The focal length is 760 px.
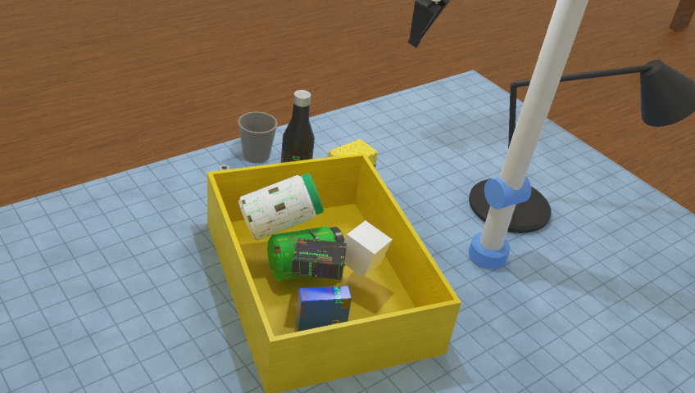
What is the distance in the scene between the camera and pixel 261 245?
136.6cm

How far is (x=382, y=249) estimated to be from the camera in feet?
4.09

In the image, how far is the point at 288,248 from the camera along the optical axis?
1.25 metres

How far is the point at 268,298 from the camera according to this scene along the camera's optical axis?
1265 millimetres

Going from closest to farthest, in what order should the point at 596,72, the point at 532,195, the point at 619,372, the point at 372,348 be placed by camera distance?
1. the point at 372,348
2. the point at 619,372
3. the point at 596,72
4. the point at 532,195

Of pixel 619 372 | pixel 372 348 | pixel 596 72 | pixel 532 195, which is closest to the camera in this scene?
pixel 372 348

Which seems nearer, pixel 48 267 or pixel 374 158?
pixel 48 267

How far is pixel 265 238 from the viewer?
4.533 feet

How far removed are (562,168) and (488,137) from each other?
7.16 inches

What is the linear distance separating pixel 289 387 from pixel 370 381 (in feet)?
0.41

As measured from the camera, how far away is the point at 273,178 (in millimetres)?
1378

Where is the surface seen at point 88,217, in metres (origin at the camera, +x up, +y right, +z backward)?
(-0.038, -0.473, -1.377)

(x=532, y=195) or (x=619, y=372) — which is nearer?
(x=619, y=372)

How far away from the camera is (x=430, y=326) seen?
3.786 feet

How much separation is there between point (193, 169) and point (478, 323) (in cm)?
64.6

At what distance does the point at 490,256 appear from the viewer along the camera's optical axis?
1.37m

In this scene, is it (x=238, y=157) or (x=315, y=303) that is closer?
(x=315, y=303)

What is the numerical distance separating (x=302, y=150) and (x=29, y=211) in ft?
1.67

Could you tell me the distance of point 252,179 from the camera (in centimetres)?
136.2

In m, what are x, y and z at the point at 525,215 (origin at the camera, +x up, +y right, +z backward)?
(-0.038, 0.354, -1.500)

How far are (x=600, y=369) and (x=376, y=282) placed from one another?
39.6cm

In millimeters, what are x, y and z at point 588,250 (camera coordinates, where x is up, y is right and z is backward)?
(-104, 469, -1466)

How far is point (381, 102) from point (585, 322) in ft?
2.46
